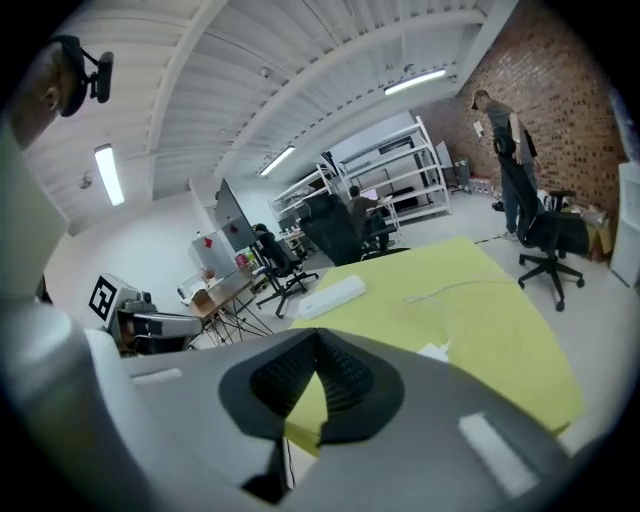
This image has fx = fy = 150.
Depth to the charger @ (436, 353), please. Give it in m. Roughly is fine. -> 0.17 m
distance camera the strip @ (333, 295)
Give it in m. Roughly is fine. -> 0.45 m
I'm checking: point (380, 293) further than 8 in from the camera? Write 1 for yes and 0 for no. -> 1
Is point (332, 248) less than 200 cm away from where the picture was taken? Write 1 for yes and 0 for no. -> 1
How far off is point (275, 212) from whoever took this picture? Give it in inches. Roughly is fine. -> 169 in
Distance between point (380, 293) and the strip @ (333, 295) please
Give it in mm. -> 140 mm
